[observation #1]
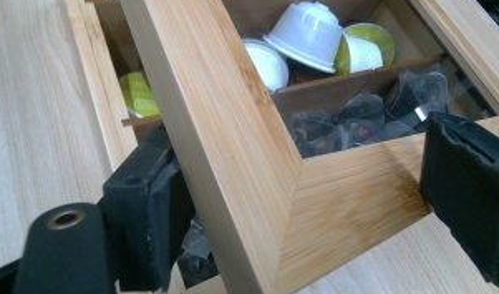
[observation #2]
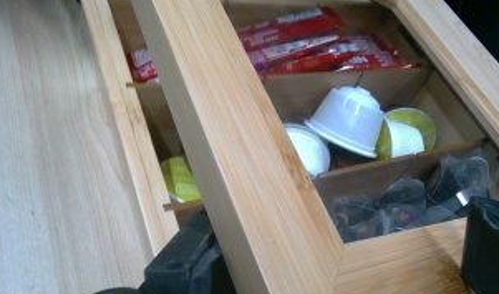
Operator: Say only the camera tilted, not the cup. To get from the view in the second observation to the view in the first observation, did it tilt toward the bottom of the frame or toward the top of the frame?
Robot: toward the bottom of the frame
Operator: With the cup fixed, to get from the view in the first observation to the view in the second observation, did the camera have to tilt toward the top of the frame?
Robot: yes
